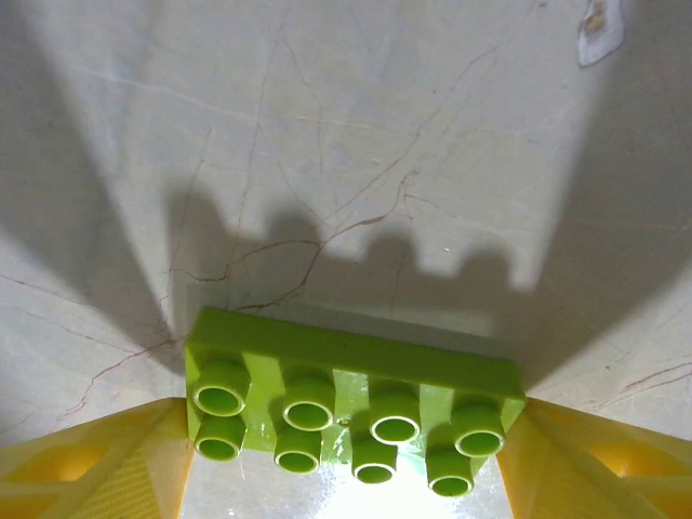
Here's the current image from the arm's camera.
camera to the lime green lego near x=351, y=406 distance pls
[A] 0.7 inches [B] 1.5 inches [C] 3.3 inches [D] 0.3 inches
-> C
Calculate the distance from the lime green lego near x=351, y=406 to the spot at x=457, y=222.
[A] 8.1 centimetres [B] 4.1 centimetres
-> B
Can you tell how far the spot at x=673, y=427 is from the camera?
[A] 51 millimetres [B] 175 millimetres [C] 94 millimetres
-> C
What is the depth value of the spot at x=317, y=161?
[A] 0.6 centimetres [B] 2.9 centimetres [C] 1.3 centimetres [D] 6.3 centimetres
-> D
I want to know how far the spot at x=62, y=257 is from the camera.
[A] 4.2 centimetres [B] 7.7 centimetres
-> B
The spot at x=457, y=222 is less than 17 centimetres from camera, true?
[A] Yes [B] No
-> A
